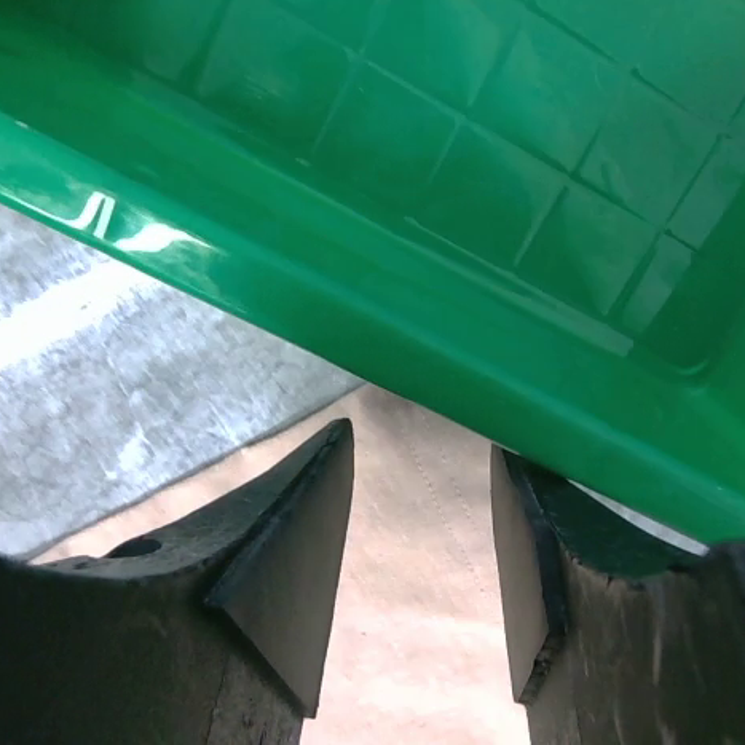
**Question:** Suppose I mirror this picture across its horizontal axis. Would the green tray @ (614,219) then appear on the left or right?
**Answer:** Right

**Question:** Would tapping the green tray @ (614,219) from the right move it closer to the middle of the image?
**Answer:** Yes

